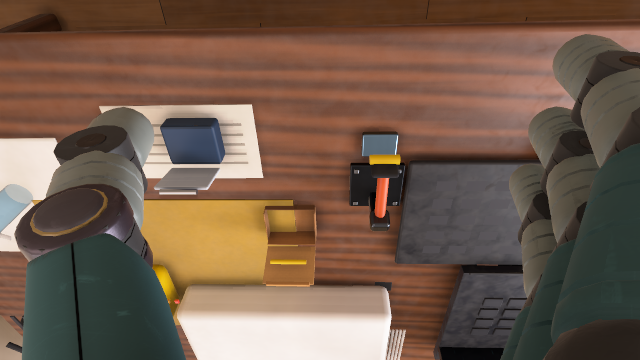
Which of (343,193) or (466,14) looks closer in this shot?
(343,193)

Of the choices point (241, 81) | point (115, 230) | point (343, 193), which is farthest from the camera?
point (343, 193)

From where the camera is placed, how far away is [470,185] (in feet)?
2.820

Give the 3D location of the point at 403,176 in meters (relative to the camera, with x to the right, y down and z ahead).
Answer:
(0.201, -0.008, 0.868)

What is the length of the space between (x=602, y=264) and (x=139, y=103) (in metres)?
0.870

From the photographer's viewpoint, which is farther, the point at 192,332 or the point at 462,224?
the point at 192,332

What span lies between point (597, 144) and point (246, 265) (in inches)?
42.17

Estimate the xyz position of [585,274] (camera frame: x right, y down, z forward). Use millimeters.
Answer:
(50, 18, 68)

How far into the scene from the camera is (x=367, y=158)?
857 mm

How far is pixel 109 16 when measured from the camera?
139.2 centimetres

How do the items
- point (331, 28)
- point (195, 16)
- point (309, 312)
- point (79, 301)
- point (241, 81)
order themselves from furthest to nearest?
point (195, 16) → point (309, 312) → point (241, 81) → point (331, 28) → point (79, 301)

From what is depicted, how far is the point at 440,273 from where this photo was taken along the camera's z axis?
1105 mm

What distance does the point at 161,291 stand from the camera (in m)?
0.115

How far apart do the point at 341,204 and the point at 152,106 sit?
505 mm

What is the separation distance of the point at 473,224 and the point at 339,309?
1.492 feet

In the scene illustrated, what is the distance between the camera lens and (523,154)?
0.834 meters

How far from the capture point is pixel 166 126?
77.3cm

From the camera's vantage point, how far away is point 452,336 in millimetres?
1219

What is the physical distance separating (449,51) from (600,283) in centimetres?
71.8

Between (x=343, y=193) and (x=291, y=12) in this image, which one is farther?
(x=291, y=12)

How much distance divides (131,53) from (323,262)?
2.416ft

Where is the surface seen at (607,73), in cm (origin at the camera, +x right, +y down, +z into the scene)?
(10.7, -4.0, 13.4)

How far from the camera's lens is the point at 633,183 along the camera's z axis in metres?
0.082
